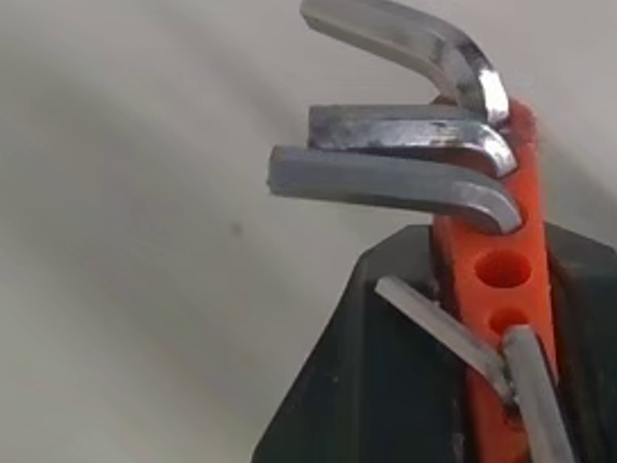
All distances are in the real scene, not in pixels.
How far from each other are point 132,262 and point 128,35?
0.067 m

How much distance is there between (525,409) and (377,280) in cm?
1.8

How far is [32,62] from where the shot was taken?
191 millimetres

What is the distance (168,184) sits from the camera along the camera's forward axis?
189 mm

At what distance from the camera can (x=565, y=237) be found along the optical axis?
0.270ft

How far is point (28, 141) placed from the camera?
6.94 inches

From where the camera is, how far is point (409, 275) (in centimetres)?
7.9

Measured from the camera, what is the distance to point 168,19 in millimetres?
225

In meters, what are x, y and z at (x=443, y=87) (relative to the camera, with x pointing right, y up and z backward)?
(0.013, 0.014, -0.084)

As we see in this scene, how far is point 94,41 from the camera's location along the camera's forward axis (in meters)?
0.205

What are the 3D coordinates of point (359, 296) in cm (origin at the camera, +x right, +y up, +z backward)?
(0.4, -0.5, -7.5)

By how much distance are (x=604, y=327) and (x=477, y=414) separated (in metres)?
0.013

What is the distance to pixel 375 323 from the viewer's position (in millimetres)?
72

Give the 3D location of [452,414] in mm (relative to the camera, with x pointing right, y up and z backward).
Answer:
(10, -13, -64)

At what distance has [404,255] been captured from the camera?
8.2 centimetres
